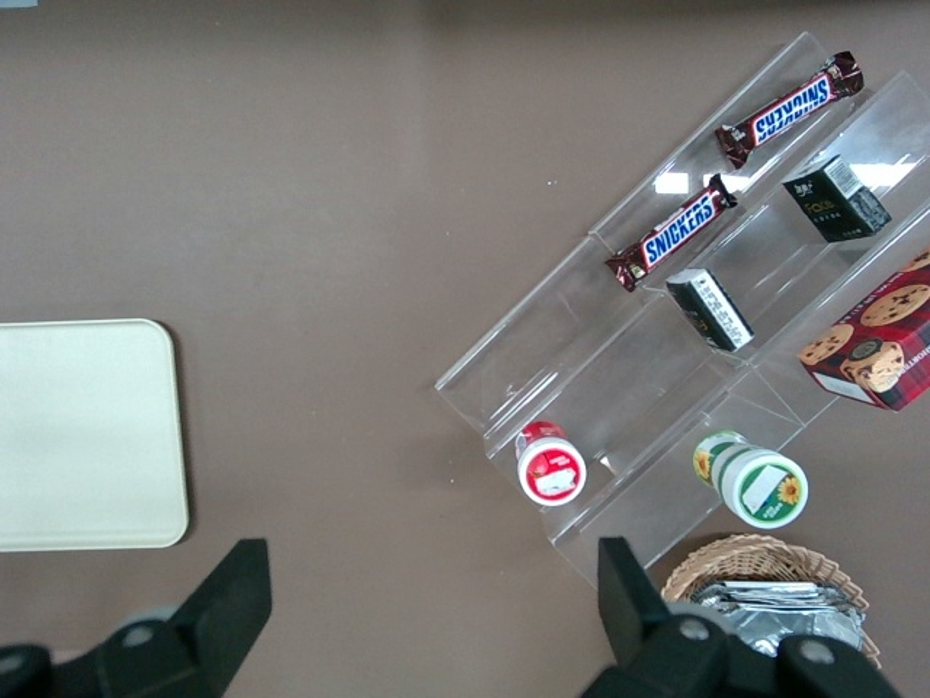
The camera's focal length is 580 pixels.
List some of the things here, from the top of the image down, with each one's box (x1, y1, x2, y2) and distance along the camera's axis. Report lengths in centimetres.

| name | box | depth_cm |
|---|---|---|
| clear plastic tray | [436, 35, 930, 580] | 61.6 |
| brown chocolate bar | [606, 174, 737, 291] | 53.0 |
| small black box | [667, 269, 753, 352] | 45.5 |
| white red bottle | [516, 422, 587, 506] | 42.7 |
| white green bottle | [693, 430, 809, 529] | 38.0 |
| wicker basket | [661, 535, 881, 667] | 62.9 |

